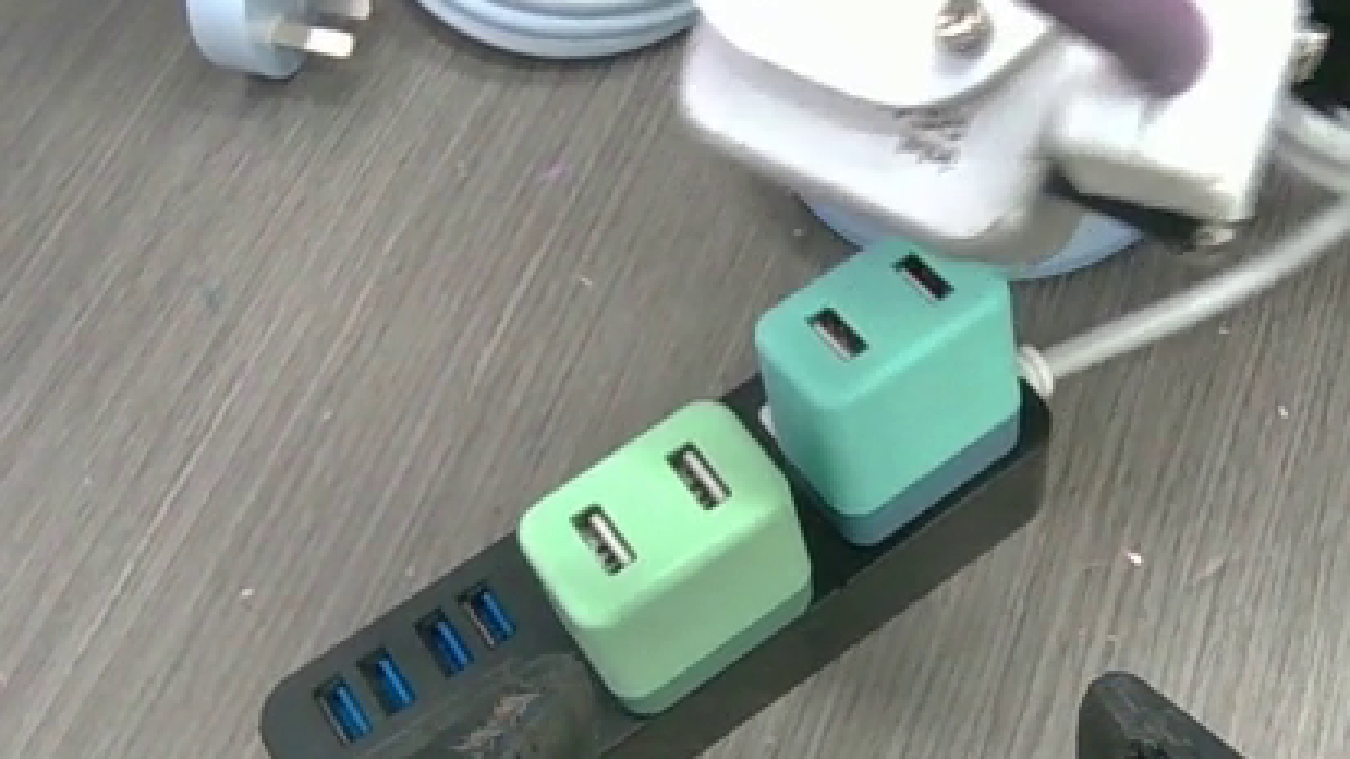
(1) Could you check if the teal plug near 890,351 is to the left or right of the black power strip near 341,714 in this image?
Solution: Right.
(2) For grasp planning: is the width of the teal plug near 890,351 more than 6 cm? Answer yes or no.
Solution: No.
(3) On the screen, to get to the black power strip near 341,714, which vertical direction does the teal plug near 890,351 need to take?
Solution: Down.
